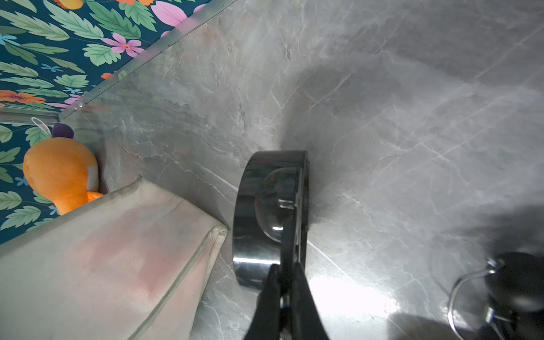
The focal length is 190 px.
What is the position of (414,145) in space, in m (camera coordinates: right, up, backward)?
(0.113, 0.016, -0.162)

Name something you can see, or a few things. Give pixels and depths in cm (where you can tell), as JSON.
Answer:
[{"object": "orange plush toy", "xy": [58, 173], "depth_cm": 35.5}, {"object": "round black alarm clock", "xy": [271, 211]}]

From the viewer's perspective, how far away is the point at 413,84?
6.27 inches

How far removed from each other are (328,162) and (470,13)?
0.148 metres

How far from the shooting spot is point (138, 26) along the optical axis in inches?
11.15

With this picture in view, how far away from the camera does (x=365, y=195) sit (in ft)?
0.596

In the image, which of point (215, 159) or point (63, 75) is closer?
point (215, 159)

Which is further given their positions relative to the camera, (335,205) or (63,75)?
(63,75)

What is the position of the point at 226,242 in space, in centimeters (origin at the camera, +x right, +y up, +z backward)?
(-7.6, -10.2, -26.9)

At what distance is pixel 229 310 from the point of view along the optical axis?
27.5 cm

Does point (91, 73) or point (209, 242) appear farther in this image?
point (91, 73)

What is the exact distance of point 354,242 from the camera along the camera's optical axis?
7.46 inches

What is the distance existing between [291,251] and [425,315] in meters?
0.171

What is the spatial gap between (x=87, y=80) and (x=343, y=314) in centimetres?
60.7

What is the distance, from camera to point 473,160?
0.145m

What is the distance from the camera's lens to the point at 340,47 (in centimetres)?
18.3

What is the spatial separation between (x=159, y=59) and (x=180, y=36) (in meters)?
0.057

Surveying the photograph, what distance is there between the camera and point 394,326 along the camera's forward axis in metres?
0.178
